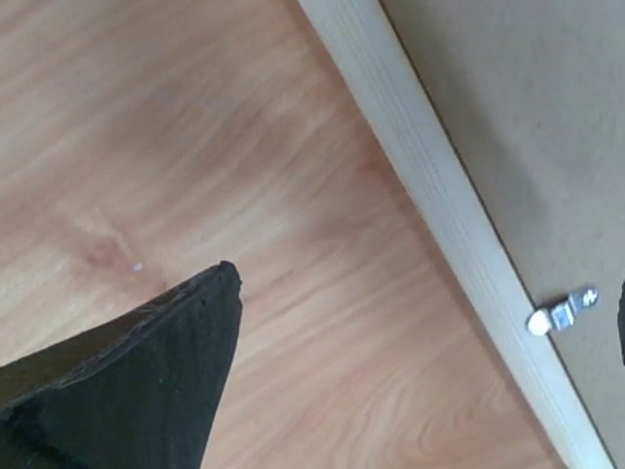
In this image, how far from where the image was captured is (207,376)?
13.5 cm

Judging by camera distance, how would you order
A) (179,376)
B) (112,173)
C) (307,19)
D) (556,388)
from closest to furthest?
(179,376) < (307,19) < (112,173) < (556,388)

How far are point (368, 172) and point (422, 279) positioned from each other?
0.133ft

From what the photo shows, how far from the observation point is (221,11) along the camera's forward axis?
0.158 metres

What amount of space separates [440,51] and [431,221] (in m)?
0.049

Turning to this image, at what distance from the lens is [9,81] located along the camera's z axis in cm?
17.0

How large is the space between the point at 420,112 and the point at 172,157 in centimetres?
6.5

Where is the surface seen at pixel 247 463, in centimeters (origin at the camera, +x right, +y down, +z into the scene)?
(-2.2, 8.1, 24.5)

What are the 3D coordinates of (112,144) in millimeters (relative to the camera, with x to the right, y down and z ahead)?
(-49, -23, 178)

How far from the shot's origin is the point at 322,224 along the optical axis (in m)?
0.190

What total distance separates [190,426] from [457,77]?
4.01 inches

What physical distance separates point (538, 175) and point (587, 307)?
53 mm

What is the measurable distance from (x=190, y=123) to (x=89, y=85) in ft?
0.081

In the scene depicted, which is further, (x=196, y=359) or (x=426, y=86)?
(x=426, y=86)

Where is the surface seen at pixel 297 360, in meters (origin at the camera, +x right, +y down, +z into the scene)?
(-0.004, 0.040, 0.218)

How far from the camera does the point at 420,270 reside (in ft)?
0.650

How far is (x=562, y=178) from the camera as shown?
0.179 m

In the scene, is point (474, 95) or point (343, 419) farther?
point (343, 419)

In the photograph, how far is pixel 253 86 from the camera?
168 mm

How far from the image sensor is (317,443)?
239mm

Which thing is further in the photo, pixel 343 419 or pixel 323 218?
pixel 343 419

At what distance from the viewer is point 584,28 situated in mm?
155

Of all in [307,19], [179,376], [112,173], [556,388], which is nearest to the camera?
[179,376]
